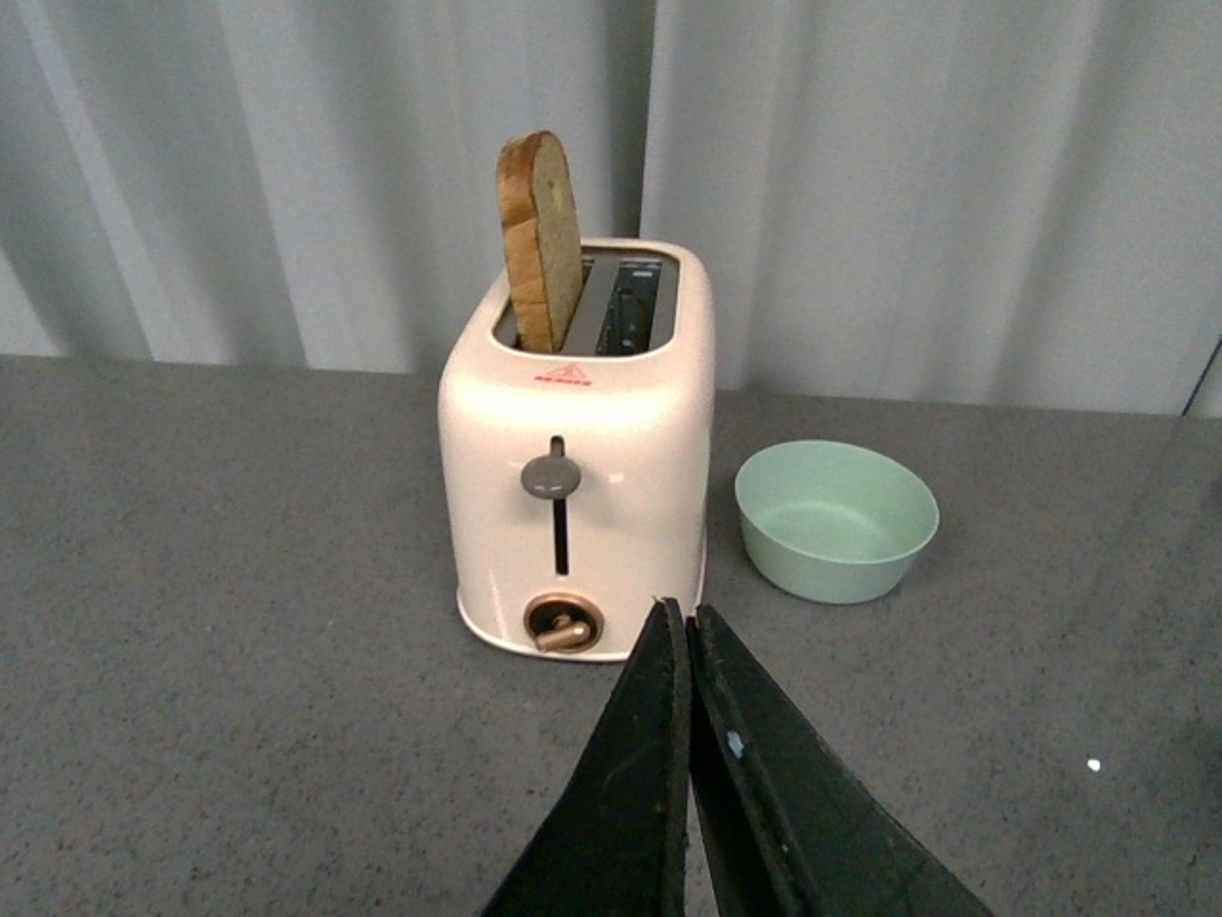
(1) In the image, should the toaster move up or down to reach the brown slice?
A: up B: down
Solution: A
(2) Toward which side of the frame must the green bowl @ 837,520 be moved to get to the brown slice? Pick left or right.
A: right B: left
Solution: B
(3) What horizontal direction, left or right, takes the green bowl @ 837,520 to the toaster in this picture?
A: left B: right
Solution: A
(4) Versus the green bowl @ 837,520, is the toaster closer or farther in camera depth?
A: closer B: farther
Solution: A
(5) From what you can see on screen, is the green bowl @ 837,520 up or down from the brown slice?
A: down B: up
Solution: A
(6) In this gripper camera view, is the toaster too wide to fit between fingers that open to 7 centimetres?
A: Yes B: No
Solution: A
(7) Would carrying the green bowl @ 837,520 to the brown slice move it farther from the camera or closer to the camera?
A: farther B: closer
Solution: B
